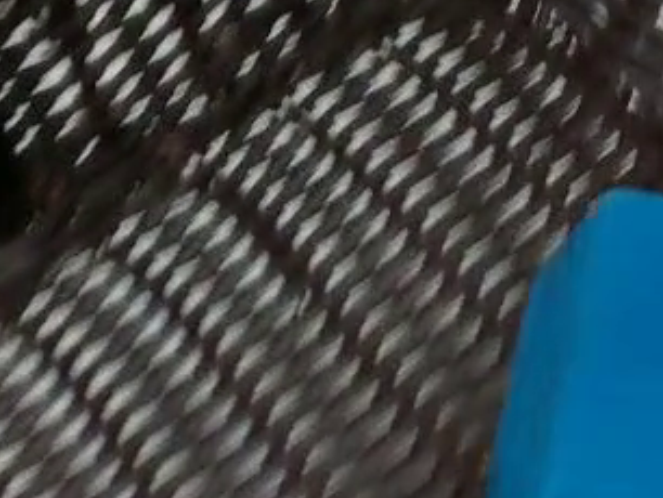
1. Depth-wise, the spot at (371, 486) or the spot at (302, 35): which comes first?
the spot at (371, 486)
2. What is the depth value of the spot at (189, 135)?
approx. 292 millimeters
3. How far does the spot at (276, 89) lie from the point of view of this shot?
approx. 301 millimeters
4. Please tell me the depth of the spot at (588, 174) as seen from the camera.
approx. 294 millimeters
